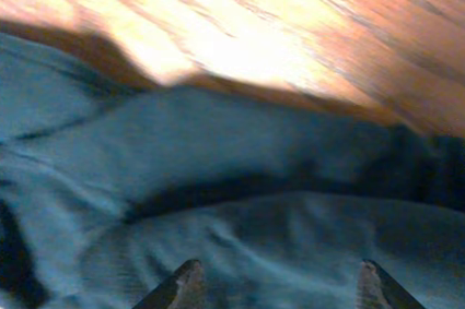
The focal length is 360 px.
| the garment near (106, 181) left or right of hand | left |
| remaining TCP advance to the garment (centimeters) | 5 |
